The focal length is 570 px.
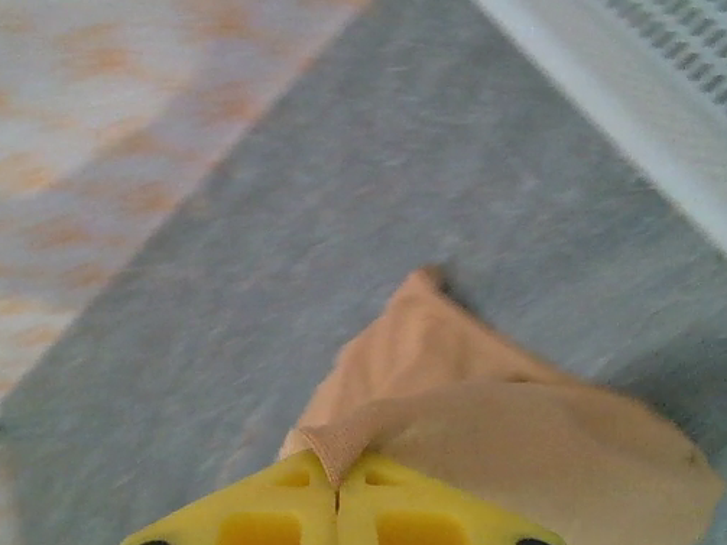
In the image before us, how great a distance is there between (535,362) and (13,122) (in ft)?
1.387

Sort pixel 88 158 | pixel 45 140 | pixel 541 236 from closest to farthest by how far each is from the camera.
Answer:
pixel 541 236, pixel 45 140, pixel 88 158

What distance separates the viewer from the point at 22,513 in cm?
76.3

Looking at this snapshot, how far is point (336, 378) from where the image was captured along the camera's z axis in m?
0.443

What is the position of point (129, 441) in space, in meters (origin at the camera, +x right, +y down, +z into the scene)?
(-0.260, 0.188, 0.617)

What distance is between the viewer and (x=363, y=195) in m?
0.445

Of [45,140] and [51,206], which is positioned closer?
[45,140]

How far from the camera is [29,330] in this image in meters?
0.687

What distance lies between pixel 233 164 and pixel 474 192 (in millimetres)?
256

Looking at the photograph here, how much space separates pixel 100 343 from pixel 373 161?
0.429 m

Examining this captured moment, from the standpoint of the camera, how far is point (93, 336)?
26.54 inches

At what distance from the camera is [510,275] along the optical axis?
0.372 m

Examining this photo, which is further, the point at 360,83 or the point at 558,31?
the point at 360,83

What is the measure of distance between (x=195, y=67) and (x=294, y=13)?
0.091m

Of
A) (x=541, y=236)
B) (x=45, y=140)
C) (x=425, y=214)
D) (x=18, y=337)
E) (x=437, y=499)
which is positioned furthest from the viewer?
(x=18, y=337)

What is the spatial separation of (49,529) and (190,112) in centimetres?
58.1

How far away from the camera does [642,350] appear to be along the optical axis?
1.065 ft

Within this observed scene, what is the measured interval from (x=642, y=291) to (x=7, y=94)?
17.74 inches

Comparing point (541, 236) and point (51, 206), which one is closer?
point (541, 236)

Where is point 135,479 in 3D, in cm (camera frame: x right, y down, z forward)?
(-25.0, 22.6, 60.8)

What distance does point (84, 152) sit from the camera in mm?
481

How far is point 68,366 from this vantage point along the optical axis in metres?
0.706

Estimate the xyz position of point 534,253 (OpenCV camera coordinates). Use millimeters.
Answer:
(108, -12, 363)
